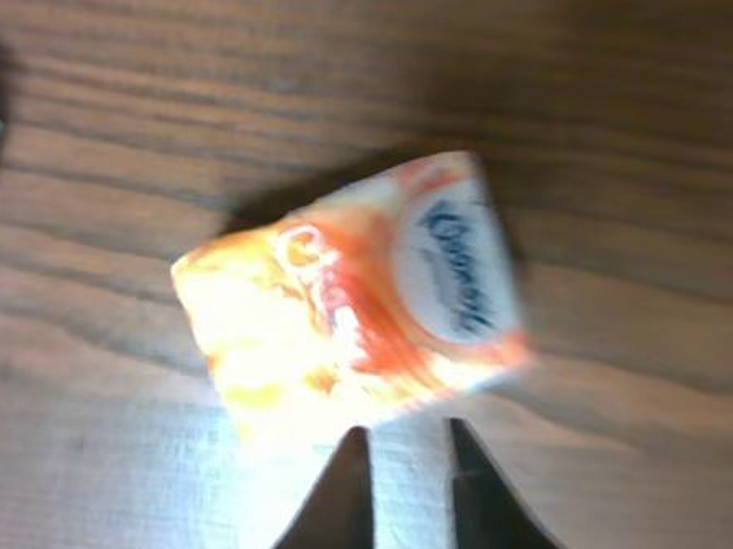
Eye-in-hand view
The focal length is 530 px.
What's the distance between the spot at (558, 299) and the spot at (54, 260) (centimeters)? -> 14.1cm
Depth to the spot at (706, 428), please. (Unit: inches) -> 5.8in
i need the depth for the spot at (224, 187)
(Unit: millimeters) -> 147mm
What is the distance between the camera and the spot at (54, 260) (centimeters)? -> 15.3cm
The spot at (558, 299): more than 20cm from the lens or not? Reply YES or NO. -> NO
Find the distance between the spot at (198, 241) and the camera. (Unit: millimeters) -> 149mm
